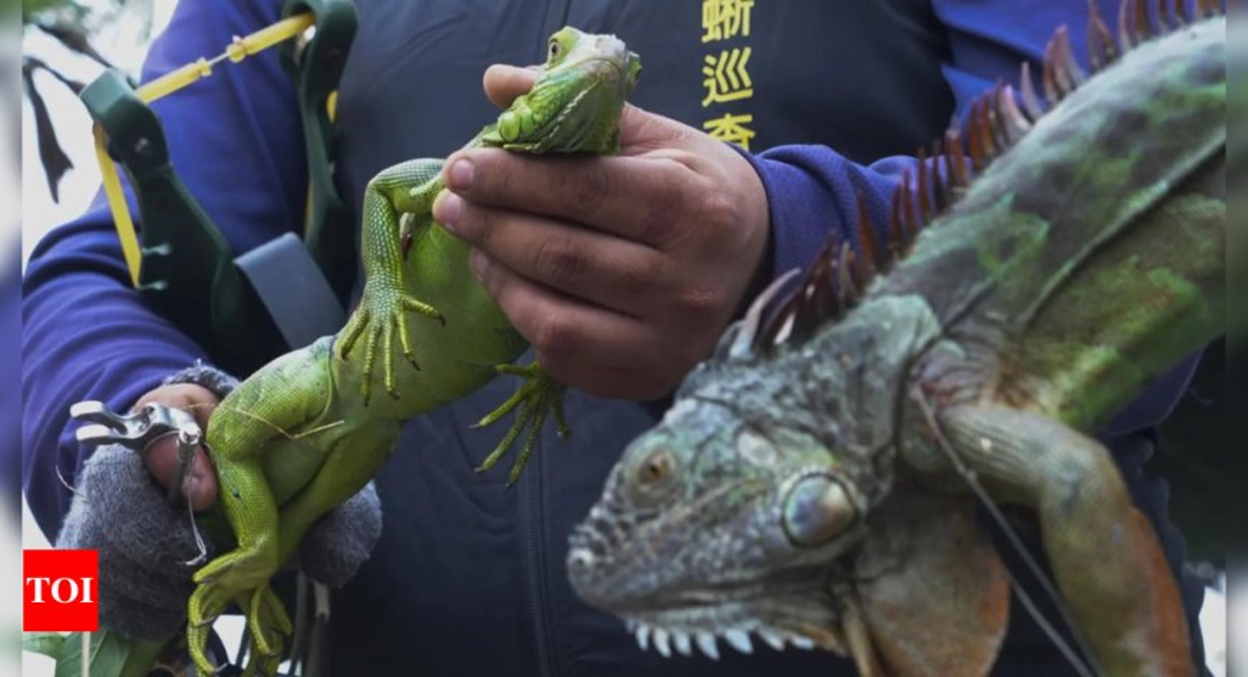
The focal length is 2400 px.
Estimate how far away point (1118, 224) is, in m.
0.627
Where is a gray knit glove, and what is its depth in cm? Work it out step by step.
Position in the image: (171, 537)
Endpoints: (56, 540), (380, 534)
Span in the image = √((380 - 56)² + (540 - 534)²) = 324 px
Physical span ≈ 12.2 cm
Depth = focal length · physical span / span in the image = 2400 · 12.2 / 324 = 90.4 cm
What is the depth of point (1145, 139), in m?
0.626
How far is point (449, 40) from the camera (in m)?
1.058
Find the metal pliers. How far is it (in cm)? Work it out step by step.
Position in the image: (142, 433)
Endpoints: (69, 408), (194, 453)
Span in the image = √((194 - 69)² + (453 - 408)²) = 133 px
Physical span ≈ 4.8 cm
Depth = focal length · physical span / span in the image = 2400 · 4.8 / 133 = 86.6 cm
